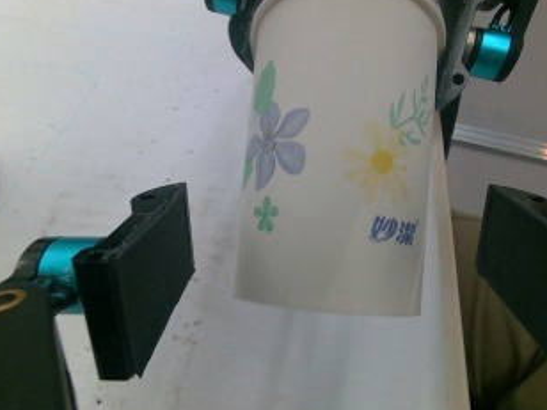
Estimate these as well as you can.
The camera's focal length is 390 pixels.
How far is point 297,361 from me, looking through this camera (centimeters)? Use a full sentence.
Point 297,361 is at a depth of 21.2 centimeters.
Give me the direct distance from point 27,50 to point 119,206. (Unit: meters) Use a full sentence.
Point 27,50 and point 119,206 are 0.233 meters apart.
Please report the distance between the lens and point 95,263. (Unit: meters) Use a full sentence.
From the lens, point 95,263 is about 0.072 meters away.
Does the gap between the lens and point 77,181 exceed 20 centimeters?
Yes
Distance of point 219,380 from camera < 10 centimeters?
No
